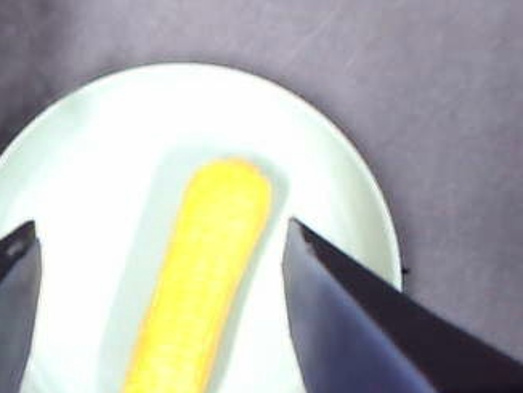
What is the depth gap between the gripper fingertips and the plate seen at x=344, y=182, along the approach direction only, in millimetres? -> 189
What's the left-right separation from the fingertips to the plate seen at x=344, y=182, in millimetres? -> 86 to the right
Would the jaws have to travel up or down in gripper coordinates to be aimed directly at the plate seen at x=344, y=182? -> down
